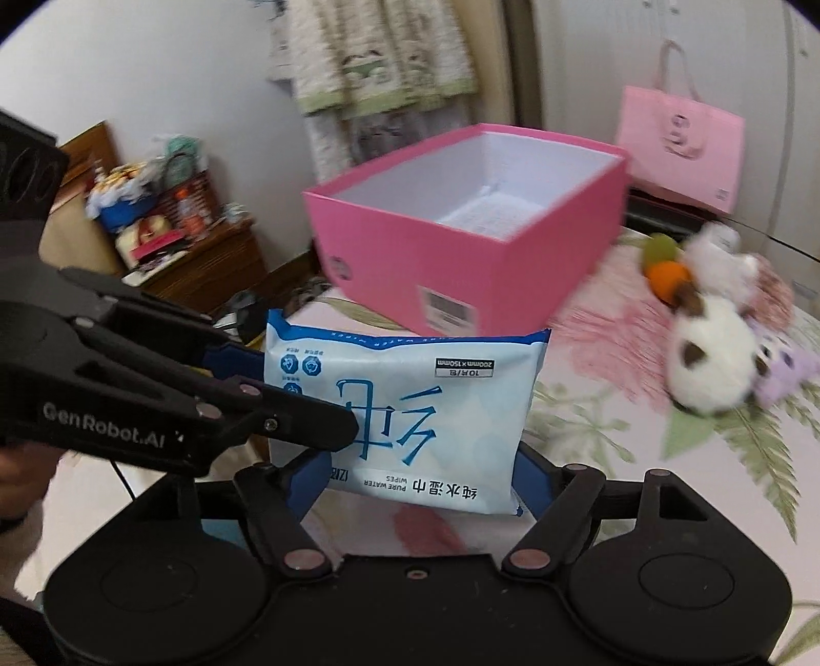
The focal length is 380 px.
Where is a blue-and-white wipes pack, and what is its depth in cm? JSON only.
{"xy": [439, 408], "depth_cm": 13.8}
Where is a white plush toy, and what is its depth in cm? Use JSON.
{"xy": [713, 350], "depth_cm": 19.2}
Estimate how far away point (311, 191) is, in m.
0.306
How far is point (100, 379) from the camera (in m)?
0.067
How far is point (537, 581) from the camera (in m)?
0.051
